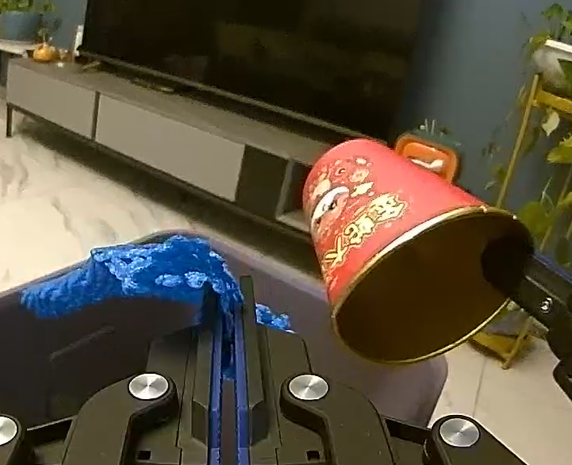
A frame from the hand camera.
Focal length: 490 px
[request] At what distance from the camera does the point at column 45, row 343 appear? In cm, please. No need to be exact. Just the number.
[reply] 28
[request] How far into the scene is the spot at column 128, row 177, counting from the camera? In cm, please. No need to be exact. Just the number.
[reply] 195
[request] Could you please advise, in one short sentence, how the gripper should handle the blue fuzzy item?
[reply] Keep a gentle but steady grip on it so that the soft material doesn't slip or tear.
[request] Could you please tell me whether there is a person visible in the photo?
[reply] No, nobody is visible.
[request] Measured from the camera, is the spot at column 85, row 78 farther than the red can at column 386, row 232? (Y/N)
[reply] Y
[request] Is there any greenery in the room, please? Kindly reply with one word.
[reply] Yes
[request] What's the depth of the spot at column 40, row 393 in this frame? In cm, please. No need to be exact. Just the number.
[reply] 28
